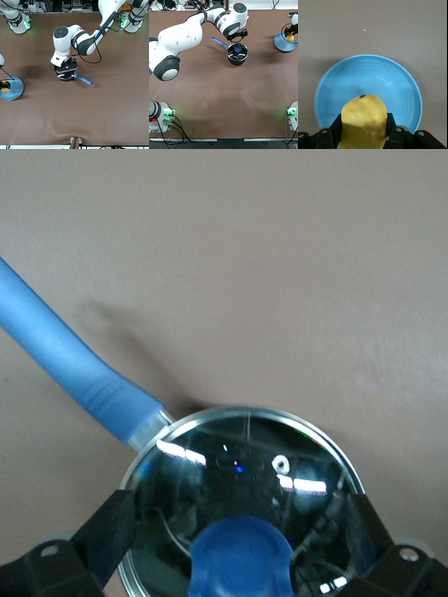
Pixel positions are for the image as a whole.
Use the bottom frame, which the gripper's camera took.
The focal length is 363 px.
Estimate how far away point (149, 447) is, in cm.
23.3
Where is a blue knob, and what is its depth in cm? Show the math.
Location: (240, 559)
Edge pixels: (190, 556), (290, 556)
Apparent span = 290 - 190 = 100 px
Physical span ~ 5.3 cm
Distance = focal length * physical span / apparent span = 363 * 5.3 / 100 = 19.2 cm
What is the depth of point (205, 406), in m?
0.321
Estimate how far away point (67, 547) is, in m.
0.106
